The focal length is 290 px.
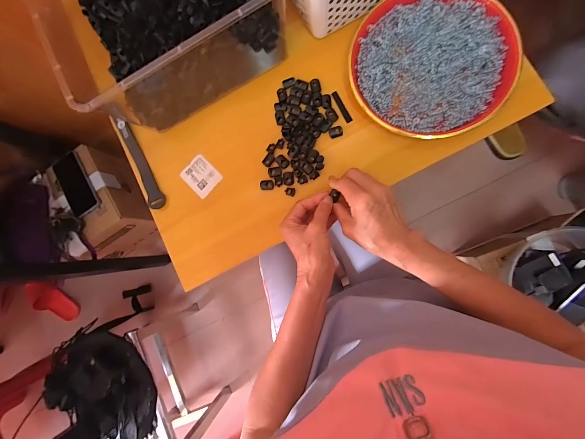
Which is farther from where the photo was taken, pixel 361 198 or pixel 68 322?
pixel 68 322

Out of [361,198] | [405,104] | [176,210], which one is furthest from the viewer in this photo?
[176,210]

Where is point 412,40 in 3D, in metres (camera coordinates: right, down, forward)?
(0.171, -0.255, 0.410)

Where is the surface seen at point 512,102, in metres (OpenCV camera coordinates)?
(0.301, -0.160, 0.395)

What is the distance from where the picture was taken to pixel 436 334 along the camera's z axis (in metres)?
0.294

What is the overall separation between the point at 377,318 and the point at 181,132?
402mm

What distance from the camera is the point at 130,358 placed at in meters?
0.653

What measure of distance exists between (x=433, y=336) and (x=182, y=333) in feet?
2.923

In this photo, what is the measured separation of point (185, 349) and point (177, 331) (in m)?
0.069

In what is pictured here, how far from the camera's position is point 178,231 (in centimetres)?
45.9

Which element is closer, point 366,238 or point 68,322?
point 366,238

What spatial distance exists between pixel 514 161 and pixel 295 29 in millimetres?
774

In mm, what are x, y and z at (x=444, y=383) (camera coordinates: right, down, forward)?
(114, 123, 215)

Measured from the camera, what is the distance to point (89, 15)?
0.458 meters

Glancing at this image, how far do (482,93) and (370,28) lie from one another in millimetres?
183

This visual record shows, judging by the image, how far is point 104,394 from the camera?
24.93 inches

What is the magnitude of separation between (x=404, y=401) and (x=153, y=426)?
66.0 centimetres

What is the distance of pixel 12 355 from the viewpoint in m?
1.130

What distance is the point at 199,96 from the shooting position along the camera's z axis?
0.443m

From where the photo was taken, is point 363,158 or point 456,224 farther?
point 456,224

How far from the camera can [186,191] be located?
464 mm

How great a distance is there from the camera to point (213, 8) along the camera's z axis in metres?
0.451

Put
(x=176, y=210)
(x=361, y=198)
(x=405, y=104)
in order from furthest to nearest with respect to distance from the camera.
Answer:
1. (x=176, y=210)
2. (x=405, y=104)
3. (x=361, y=198)
